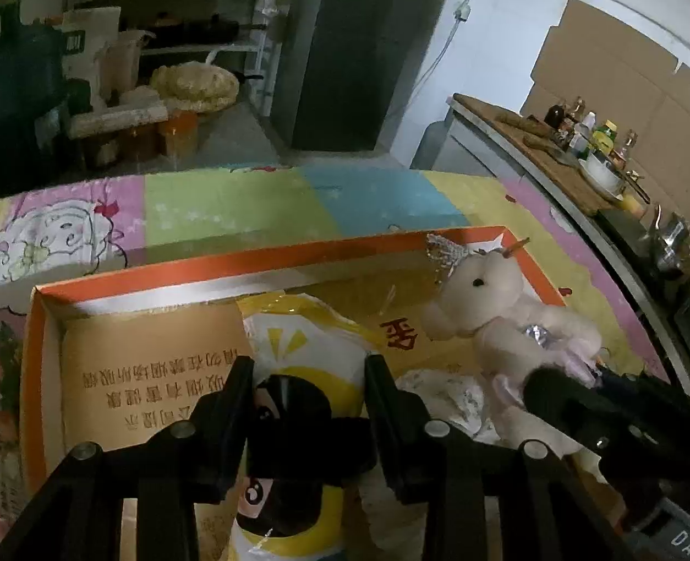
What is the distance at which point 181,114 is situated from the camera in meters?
0.660

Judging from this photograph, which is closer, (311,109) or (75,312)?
(75,312)

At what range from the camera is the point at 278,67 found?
1.700 m

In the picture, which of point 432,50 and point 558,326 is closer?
point 558,326

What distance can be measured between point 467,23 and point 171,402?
196.9cm

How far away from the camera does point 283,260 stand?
163 mm

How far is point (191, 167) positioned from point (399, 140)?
166.2 cm

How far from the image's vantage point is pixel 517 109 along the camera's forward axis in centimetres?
126.4

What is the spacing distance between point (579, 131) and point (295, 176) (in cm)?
114.3

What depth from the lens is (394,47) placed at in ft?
4.994

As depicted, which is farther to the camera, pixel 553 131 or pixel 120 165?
pixel 553 131

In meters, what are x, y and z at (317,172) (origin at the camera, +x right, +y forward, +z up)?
(-0.023, 0.277, 0.092)

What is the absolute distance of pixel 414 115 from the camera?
187.4cm

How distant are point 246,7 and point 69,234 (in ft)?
6.281

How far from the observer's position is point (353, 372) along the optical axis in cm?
10.9

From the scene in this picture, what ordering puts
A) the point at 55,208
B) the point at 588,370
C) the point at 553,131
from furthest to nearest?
1. the point at 553,131
2. the point at 55,208
3. the point at 588,370

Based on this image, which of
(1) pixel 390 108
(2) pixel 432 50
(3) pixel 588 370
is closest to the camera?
(3) pixel 588 370

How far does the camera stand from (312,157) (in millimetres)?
1884

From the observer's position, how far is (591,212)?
64.5 cm

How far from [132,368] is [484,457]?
14.1 centimetres

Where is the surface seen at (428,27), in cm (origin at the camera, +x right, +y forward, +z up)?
(51.5, 148.6, 142.3)

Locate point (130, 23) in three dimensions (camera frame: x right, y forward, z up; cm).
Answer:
(-104.7, 107.5, 132.3)

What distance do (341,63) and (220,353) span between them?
1.762m
